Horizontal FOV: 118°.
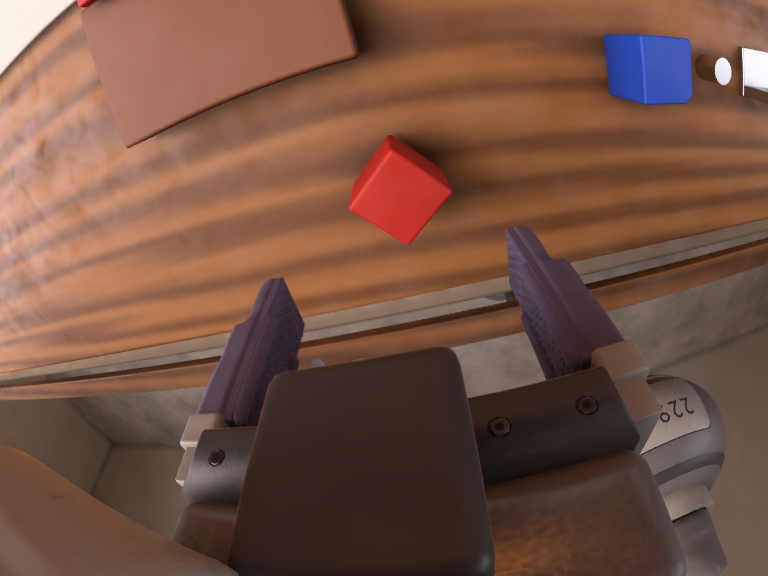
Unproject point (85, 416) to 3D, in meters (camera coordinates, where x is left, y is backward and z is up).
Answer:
(2.373, -2.167, -1.022)

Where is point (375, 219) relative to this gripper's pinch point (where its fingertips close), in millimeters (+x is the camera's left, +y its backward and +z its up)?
(12, -82, 41)

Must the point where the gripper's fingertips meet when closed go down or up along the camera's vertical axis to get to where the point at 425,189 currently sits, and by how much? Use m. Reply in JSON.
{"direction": "up", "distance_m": 0.059}

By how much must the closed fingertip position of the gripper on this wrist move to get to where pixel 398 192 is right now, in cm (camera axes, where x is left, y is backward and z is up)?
(-0.3, -7.2, 5.7)

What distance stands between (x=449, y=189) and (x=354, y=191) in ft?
0.212

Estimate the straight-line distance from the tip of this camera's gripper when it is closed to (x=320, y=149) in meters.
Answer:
0.152

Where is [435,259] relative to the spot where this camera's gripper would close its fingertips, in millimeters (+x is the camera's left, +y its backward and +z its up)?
(-38, -158, 21)

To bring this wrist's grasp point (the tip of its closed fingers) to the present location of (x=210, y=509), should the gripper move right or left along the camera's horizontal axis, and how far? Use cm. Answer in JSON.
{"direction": "left", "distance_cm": 4.1}

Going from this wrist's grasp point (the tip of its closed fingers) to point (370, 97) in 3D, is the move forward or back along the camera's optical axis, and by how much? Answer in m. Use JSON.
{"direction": "forward", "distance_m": 0.081}

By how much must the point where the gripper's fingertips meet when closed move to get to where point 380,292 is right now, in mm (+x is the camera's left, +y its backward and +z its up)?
(9, -177, -8)

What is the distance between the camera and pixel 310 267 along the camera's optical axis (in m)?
0.319

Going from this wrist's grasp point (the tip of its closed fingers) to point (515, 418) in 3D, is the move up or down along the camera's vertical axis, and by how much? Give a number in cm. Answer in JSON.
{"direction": "down", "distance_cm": 2.8}

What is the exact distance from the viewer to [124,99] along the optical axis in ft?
0.633

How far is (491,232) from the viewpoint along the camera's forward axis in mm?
301

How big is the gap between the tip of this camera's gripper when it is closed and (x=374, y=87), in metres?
0.158

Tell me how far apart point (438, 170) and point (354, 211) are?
0.070 metres

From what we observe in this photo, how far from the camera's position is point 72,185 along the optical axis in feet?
0.856

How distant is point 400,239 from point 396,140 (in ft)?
0.230

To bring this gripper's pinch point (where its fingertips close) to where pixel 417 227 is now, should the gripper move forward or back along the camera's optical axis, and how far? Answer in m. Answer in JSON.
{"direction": "forward", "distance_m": 0.086}

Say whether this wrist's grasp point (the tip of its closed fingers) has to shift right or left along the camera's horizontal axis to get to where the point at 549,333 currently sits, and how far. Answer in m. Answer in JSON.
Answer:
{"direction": "right", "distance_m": 0.045}
